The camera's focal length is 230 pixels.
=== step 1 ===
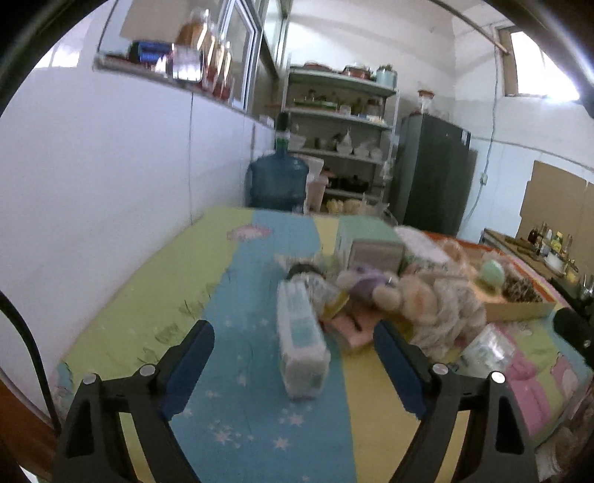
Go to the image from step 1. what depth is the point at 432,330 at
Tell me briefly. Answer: Estimated at 16.5 centimeters.
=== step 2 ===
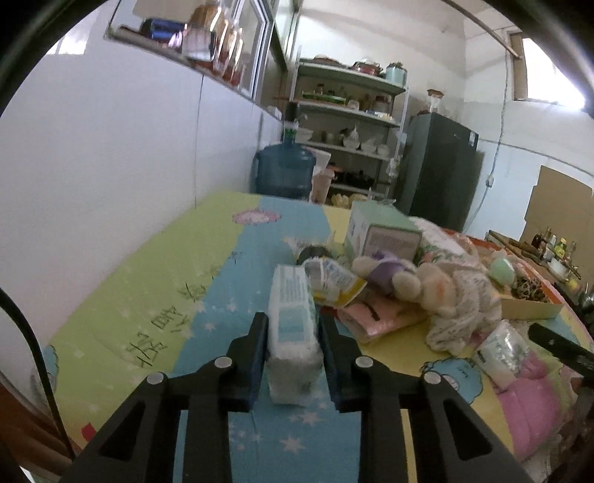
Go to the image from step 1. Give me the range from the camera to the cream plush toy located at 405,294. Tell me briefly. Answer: About 18.3 centimeters from the camera.
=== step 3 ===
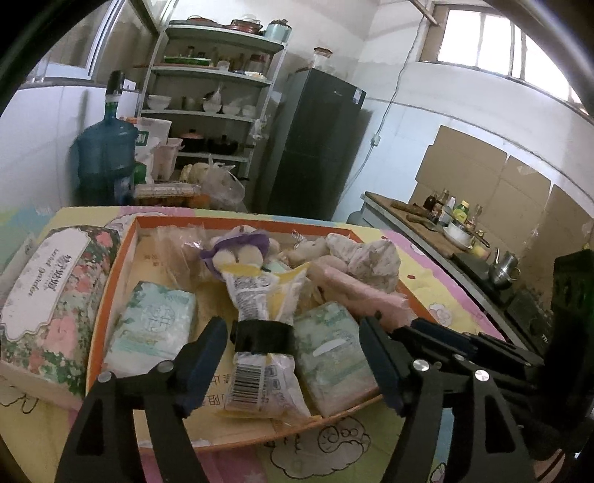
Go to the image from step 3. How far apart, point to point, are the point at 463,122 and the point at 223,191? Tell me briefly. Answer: They're about 157.6 centimeters apart.
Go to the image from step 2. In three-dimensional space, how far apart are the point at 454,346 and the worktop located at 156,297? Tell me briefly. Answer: About 26.8 centimeters.
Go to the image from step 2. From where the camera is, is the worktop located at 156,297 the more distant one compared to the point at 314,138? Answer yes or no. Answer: no
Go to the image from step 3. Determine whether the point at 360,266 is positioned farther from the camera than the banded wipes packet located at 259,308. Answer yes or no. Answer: yes
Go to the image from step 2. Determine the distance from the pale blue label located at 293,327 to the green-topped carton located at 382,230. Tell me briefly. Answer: ~16.5 centimeters
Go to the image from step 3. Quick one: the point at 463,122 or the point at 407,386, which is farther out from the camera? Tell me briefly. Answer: The point at 463,122.
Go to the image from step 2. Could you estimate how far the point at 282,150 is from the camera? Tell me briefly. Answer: It's 91.6 centimeters away.
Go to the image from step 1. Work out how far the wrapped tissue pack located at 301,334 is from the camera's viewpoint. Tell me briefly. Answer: I'd say 13.5 centimeters.
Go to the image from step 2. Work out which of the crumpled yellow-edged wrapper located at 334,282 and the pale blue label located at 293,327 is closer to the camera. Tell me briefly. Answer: Going with the pale blue label.
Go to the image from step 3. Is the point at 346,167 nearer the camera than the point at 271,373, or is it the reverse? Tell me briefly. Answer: The closer one is the point at 271,373.
